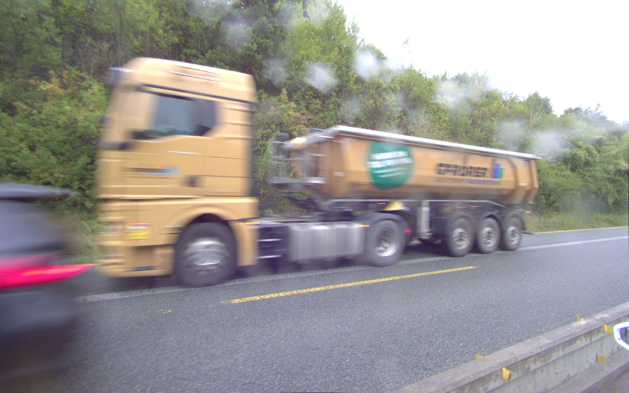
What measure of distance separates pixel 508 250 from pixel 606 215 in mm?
21533

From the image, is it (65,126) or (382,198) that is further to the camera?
(65,126)

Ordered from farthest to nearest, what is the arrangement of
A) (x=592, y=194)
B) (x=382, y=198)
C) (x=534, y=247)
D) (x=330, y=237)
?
1. (x=592, y=194)
2. (x=534, y=247)
3. (x=382, y=198)
4. (x=330, y=237)

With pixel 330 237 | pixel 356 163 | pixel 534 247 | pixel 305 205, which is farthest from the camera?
pixel 534 247

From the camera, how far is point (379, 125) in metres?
7.40

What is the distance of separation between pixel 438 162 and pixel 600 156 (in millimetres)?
31057

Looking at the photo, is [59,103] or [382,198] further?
[59,103]

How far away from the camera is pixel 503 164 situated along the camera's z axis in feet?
32.1

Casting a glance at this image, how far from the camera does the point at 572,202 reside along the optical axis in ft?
88.2

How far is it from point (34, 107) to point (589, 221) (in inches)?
1210

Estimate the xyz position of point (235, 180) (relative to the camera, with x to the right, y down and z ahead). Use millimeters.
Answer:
(-1381, -303, 5464)

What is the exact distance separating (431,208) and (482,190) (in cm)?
195

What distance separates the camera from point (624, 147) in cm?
3970

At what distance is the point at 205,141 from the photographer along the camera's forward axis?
5.38 m

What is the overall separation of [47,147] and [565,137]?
41493mm

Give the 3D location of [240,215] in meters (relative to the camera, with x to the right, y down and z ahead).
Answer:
(-1.29, 0.27, 5.47)

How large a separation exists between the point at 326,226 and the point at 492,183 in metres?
6.01

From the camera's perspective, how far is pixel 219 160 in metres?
5.34

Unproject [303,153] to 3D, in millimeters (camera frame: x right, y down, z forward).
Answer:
(-253, -829, 6128)

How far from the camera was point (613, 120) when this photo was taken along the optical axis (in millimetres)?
56945

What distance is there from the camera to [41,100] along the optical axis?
10.4m

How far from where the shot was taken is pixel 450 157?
8.45 meters
